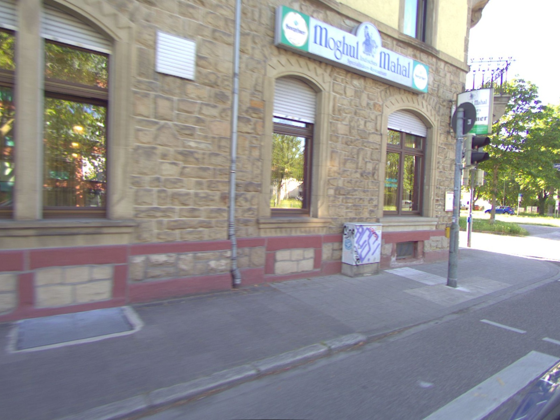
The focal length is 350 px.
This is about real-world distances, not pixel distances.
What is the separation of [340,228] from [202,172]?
319cm

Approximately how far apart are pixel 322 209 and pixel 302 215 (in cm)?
47

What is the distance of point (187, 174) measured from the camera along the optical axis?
5.01m

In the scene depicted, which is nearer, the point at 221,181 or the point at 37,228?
the point at 37,228

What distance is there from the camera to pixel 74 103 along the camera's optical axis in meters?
4.66

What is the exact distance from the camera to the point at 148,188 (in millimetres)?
4666

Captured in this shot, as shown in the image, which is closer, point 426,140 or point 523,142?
point 426,140

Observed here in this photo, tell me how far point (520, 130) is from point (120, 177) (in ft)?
83.7

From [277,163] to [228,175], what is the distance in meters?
1.50

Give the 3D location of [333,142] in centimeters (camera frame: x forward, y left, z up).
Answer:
(679, -103, 126)

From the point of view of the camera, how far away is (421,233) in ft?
28.1

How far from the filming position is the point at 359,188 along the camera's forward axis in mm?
7295

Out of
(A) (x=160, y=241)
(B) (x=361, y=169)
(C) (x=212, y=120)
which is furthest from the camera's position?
(B) (x=361, y=169)

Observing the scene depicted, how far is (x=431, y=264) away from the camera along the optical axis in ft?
27.2

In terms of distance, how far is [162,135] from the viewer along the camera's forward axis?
473 centimetres

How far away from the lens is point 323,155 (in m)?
6.70

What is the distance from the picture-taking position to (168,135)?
15.7ft

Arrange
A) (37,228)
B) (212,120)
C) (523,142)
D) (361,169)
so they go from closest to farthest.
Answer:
1. (37,228)
2. (212,120)
3. (361,169)
4. (523,142)

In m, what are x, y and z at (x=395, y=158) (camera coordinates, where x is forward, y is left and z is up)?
(8.68, -2.87, 1.23)

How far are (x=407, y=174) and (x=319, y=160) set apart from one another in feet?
13.3

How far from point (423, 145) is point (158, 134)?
6.85 metres

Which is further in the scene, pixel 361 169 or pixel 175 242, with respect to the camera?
pixel 361 169

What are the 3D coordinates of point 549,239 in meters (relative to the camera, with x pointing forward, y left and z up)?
(15.88, -12.10, -1.29)
